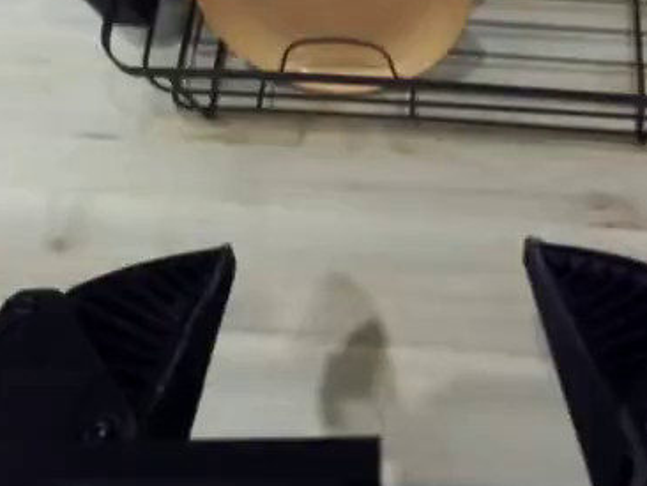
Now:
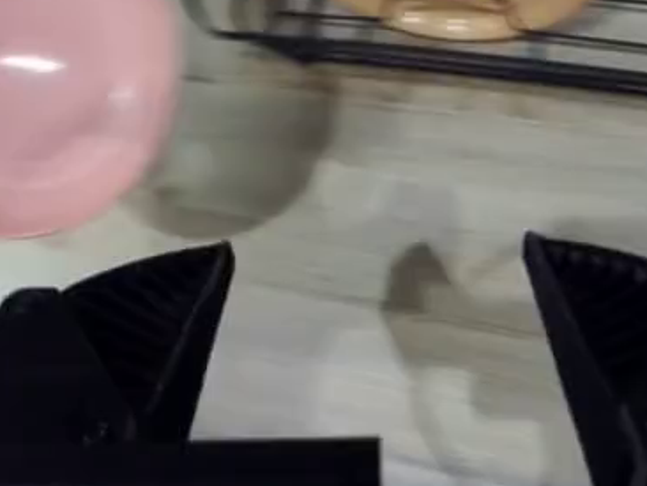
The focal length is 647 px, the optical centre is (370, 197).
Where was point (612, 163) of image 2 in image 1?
[485, 187]
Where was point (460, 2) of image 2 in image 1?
[344, 56]
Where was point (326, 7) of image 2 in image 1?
[230, 64]
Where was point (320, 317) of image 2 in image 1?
[227, 351]
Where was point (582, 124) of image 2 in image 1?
[456, 156]
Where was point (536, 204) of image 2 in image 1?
[423, 226]
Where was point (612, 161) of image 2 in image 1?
[484, 186]
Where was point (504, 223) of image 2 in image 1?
[397, 246]
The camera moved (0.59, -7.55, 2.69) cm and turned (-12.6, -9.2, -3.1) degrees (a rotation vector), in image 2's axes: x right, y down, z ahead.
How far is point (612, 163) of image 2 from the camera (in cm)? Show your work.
Same point in image 1: (485, 187)
Lens distortion: small
With the camera's turn undone = (485, 187) rotated by (12.6, 9.2, 3.1) degrees = (606, 48)
Shift in y = 48 - 163 = -115 px
Pixels from centre = 48 - 197 = -149 px
Depth = (focal length * move down - pixels from centre * move ahead) / shift = (647 * (-7.55) - (-149) * 2.69) / (-115) = (-4884.85 - (-400.81)) / (-115) = -4484.04 / (-115) = 39.0 cm
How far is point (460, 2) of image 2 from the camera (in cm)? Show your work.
Same point in image 1: (344, 56)
Lens distortion: small
With the camera's turn undone = (344, 56) rotated by (12.6, 9.2, 3.1) degrees = (463, -104)
Shift in y = -104 - 2 = -106 px
Pixels from centre = -104 - 197 = -301 px
Depth = (focal length * move down - pixels from centre * move ahead) / shift = (647 * (-7.55) - (-301) * 2.69) / (-106) = (-4884.85 - (-809.69)) / (-106) = -4075.16 / (-106) = 38.4 cm
